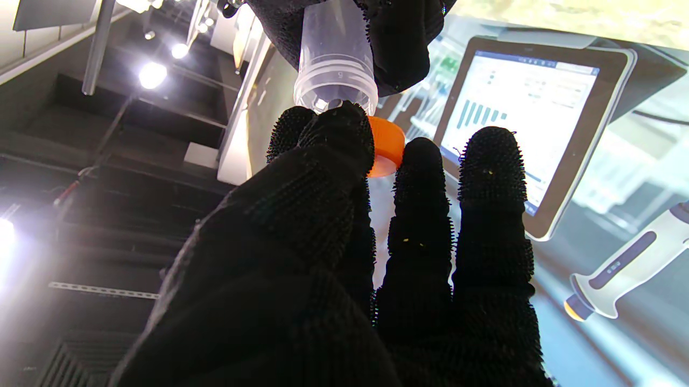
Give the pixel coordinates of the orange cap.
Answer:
(386, 146)

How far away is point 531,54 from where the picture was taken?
0.698 m

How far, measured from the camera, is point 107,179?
3149 millimetres

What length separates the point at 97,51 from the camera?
40.03 inches

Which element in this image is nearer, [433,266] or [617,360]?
[433,266]

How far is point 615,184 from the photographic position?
20.08 inches

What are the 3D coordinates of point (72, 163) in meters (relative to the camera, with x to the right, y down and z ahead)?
(-2.823, -0.308, 3.046)

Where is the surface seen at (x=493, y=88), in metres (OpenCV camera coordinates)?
(0.390, -0.265, 0.749)

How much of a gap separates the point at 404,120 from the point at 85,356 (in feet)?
7.015

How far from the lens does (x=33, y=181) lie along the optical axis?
2.730 metres

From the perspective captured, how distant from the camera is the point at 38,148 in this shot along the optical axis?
3024mm

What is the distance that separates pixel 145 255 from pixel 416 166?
119.62 inches

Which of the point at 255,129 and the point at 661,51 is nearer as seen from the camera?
the point at 661,51

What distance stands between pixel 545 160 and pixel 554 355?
371 mm

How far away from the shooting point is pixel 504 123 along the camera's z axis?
70.3cm

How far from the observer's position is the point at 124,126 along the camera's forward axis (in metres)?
4.008

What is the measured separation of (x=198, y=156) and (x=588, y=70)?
4299 mm
